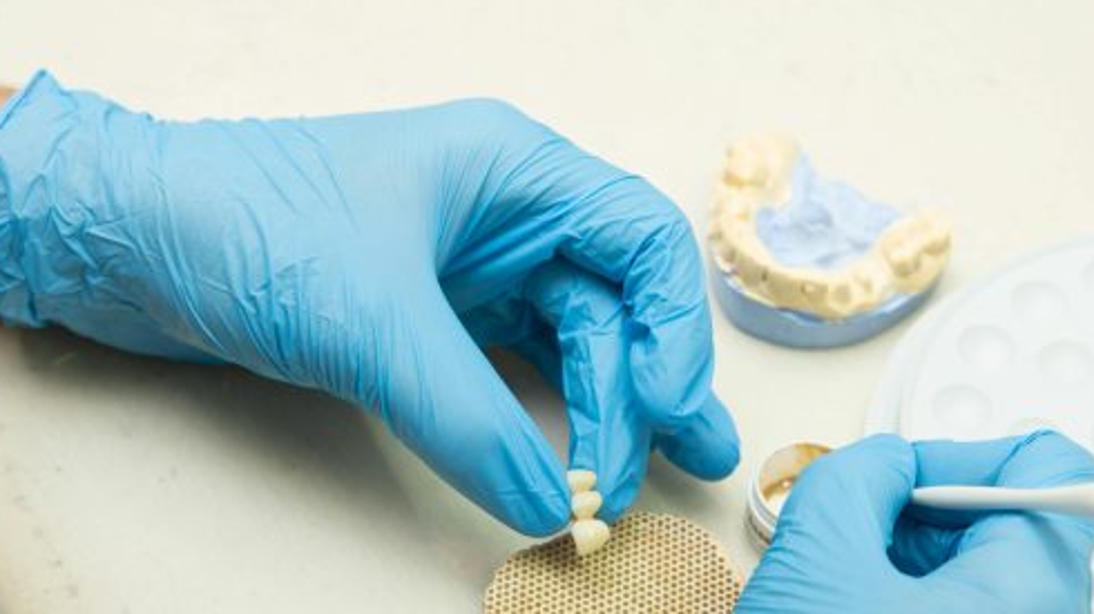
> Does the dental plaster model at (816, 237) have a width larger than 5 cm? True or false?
true
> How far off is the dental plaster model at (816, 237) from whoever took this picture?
60.9 cm
